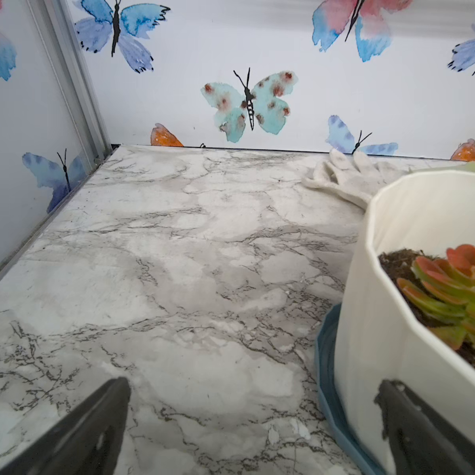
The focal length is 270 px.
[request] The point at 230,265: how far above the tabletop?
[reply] 0.0in.
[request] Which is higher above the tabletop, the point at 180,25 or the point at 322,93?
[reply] The point at 180,25.
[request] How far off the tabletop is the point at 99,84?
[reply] 2.9in.
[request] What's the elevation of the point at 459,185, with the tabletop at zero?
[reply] 4.8in.
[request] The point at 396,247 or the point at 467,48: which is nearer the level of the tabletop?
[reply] The point at 396,247.
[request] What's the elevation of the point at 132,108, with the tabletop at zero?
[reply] 1.6in.
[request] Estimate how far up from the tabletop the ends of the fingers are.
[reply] 3.7in.
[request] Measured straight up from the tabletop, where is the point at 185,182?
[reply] 0.0in.
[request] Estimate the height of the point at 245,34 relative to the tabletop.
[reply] 5.7in.
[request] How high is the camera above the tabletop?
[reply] 7.7in.
